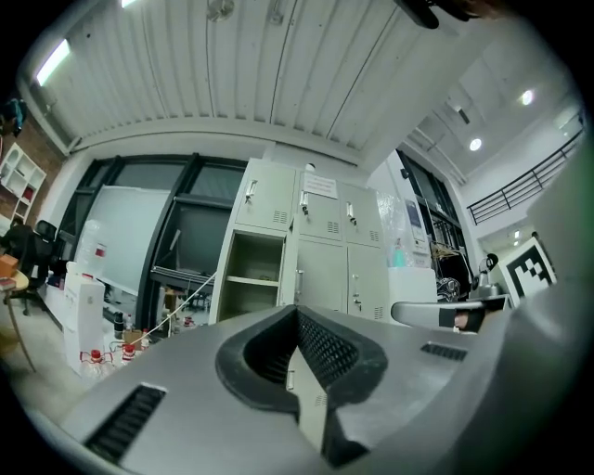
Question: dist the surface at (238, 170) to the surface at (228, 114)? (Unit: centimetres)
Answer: That's roughly 73.1 cm.

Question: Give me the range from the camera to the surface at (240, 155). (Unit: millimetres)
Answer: The depth is 1570 mm.

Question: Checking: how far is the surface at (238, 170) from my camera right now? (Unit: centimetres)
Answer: It's about 169.2 cm away.

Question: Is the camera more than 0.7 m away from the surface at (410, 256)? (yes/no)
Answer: yes

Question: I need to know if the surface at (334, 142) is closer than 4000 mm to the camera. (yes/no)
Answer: yes

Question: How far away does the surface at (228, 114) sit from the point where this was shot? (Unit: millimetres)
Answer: Around 1285 mm.

